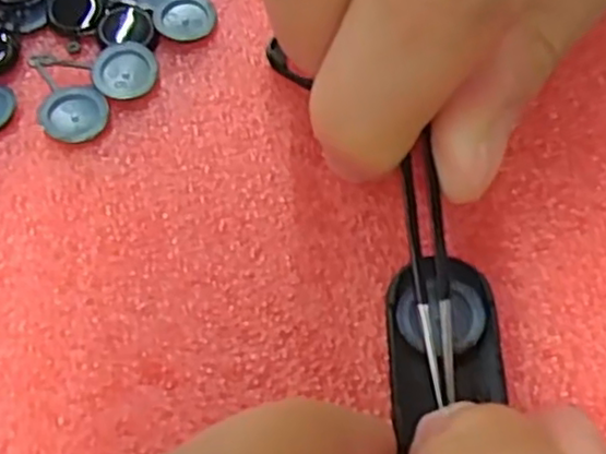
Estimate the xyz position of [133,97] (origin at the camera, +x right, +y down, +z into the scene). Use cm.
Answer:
(-2.8, -2.1, 12.4)

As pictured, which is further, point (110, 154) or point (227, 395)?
point (110, 154)

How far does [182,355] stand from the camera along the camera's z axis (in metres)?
0.100

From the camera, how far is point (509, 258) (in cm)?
10.5

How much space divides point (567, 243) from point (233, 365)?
0.163ft

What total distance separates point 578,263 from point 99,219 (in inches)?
2.73

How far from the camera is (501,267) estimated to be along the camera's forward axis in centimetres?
10.4

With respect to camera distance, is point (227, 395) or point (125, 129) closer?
point (227, 395)

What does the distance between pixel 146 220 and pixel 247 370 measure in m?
0.029

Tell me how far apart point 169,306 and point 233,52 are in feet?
0.160

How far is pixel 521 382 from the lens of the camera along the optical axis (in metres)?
0.096

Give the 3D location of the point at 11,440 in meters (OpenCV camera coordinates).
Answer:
(-0.037, 0.027, 0.094)

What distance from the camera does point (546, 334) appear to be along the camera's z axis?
0.324ft

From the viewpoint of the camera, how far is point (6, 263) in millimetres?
109

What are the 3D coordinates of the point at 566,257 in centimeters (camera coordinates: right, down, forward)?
(3.7, 0.4, 10.5)

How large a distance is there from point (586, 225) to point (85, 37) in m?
0.089

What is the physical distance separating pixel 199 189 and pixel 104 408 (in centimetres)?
3.6

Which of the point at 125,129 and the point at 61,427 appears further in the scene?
the point at 125,129

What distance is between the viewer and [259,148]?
118mm

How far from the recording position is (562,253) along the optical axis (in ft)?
0.345

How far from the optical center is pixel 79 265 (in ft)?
0.354
